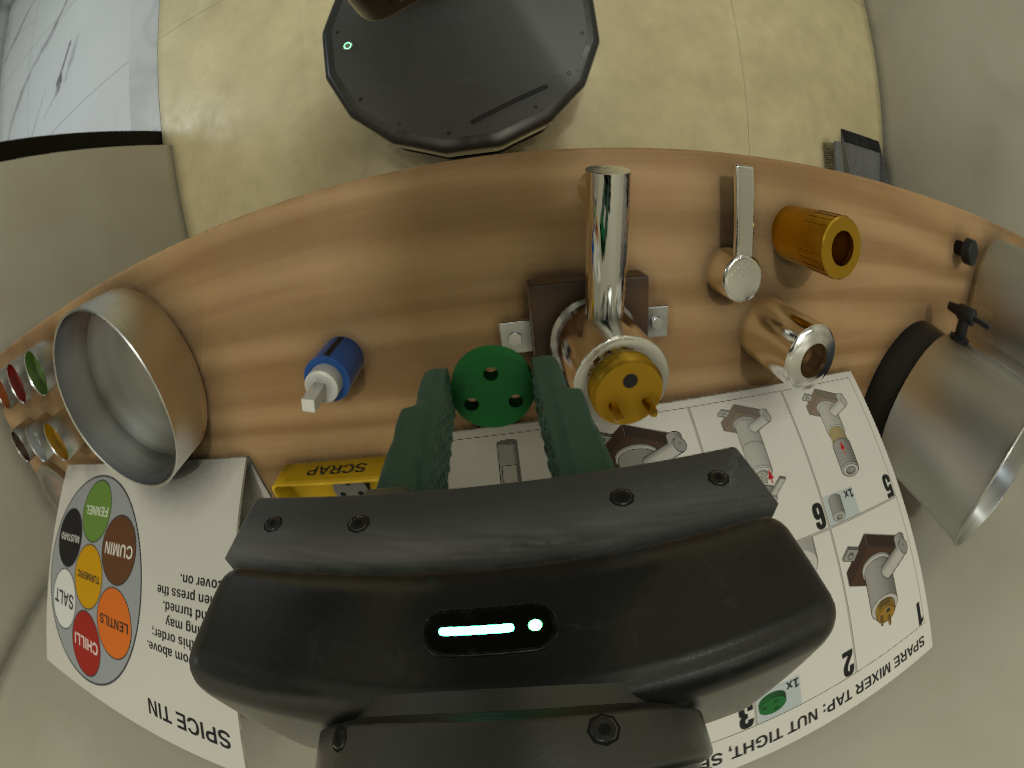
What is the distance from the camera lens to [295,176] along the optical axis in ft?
2.78

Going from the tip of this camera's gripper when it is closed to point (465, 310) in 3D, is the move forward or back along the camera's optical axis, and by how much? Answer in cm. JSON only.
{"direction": "forward", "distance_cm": 10.3}

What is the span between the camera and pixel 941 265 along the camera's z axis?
0.25 metres

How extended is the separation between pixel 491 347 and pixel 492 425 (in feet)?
0.11

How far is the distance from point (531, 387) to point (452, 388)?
0.103 ft

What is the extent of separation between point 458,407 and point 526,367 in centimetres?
3.2

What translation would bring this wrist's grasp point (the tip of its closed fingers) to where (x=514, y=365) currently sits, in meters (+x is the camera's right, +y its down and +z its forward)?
(0.009, -0.007, -0.011)

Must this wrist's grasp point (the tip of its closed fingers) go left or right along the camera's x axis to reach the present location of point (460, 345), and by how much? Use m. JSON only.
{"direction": "left", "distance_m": 0.028}

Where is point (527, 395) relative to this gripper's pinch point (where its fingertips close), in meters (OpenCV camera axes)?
(0.014, 0.005, -0.005)

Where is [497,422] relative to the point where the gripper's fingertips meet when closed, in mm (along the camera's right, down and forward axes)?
(2, 16, 0)

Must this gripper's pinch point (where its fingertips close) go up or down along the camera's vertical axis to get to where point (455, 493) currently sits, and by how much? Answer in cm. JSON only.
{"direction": "down", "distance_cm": 2.2}

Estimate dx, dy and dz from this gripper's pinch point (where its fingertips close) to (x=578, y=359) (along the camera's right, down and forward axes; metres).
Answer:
(0.042, -0.012, 0.037)

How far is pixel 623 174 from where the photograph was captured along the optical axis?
0.517 feet

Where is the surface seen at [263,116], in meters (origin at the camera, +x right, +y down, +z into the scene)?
(-0.672, -0.724, 0.749)

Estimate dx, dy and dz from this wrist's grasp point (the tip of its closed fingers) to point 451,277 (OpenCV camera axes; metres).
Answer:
(-0.032, -0.071, 0.092)

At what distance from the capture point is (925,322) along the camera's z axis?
0.28m

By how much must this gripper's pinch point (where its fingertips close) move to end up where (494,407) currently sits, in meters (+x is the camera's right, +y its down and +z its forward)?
(0.001, 0.010, -0.003)

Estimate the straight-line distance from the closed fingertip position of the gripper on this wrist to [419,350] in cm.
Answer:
13.1

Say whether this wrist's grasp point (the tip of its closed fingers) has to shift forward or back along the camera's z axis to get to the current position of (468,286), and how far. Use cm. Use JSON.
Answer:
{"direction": "forward", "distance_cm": 9.5}

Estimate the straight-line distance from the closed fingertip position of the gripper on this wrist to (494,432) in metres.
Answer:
0.15
